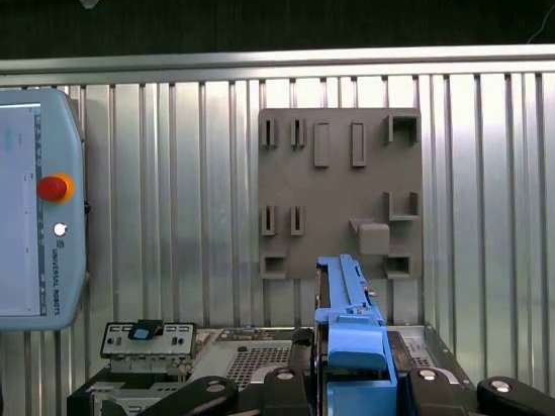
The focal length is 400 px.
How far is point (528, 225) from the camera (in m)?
0.515
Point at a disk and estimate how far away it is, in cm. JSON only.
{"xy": [349, 320], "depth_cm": 13.5}
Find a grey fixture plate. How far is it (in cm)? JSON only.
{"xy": [340, 193], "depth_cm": 50.5}
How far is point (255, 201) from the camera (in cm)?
51.7
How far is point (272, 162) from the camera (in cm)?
50.8
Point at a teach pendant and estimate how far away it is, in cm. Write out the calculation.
Position in the image: (35, 214)
Edge pixels: (43, 88), (43, 329)
Span in the image = 329 - 88 = 241 px
True span ≈ 29.3 cm
Depth = focal length · true span / span in the image = 400 · 29.3 / 241 = 48.6 cm
